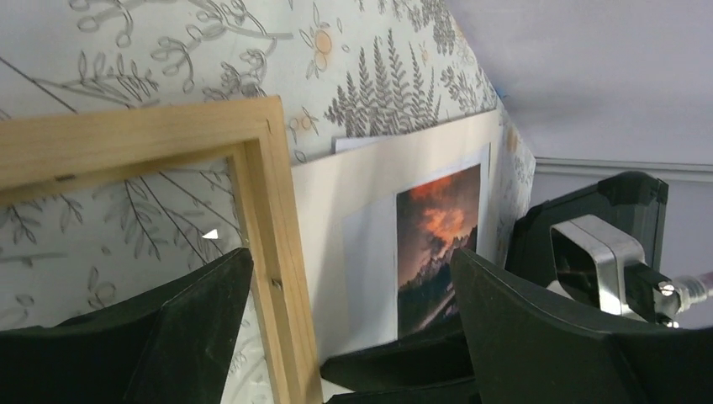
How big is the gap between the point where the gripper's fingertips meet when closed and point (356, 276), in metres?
0.091

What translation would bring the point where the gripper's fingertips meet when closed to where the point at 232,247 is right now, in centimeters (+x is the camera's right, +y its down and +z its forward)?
(-5.2, -0.1, 0.6)

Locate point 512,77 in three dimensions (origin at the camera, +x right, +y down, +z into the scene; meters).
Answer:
(0.184, -0.154, 0.430)

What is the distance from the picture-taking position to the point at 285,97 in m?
0.170

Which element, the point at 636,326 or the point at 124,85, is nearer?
the point at 636,326

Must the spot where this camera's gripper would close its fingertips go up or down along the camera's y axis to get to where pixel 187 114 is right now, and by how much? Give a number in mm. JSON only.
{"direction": "up", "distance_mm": 49}

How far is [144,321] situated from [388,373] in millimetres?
168

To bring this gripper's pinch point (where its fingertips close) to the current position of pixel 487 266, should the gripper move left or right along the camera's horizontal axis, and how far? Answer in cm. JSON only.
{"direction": "right", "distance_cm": 4.4}

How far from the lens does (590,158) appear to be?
73.1cm

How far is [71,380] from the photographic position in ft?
0.179

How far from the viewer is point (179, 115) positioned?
11.6cm

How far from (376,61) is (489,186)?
29.2 cm

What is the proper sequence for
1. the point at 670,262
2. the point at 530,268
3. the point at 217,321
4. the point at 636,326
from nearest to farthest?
the point at 636,326, the point at 217,321, the point at 530,268, the point at 670,262

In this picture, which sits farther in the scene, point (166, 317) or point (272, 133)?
point (272, 133)

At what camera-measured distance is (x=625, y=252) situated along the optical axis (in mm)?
166

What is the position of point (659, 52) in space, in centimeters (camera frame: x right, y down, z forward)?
(27.8, -14.1, 33.0)

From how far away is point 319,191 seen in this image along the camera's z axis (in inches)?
7.78

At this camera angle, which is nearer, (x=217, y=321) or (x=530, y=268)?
(x=217, y=321)

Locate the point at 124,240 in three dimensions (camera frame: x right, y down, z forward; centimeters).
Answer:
(-7.8, 1.1, 11.9)

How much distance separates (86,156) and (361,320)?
192 millimetres

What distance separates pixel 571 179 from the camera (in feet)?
2.524

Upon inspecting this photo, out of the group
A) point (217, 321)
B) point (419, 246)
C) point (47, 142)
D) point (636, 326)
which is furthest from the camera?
point (419, 246)

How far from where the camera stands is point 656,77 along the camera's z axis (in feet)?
1.223

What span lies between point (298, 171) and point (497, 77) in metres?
0.349

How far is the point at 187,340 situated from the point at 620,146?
0.736m

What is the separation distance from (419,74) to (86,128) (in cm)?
23.3

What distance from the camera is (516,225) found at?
62.1 centimetres
